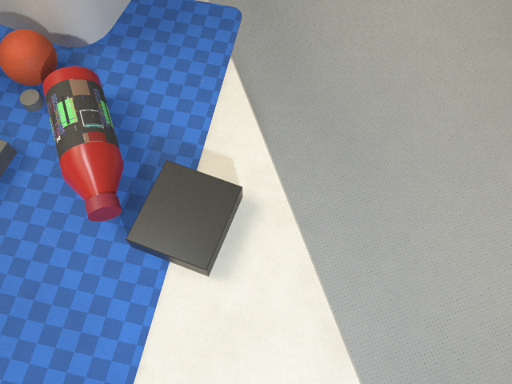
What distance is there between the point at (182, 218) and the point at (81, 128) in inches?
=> 4.9
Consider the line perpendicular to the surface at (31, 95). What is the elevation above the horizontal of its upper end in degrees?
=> 90
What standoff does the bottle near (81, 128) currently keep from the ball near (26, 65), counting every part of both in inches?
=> 0.9
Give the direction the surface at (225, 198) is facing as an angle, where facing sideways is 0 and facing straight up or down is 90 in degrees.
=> 90
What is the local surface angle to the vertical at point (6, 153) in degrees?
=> 1
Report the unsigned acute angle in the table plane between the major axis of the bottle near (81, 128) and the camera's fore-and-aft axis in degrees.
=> 21
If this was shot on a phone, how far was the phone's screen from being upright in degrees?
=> 67
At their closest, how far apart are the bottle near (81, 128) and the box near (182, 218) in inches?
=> 0.6
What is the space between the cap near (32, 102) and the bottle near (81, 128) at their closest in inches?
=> 0.6
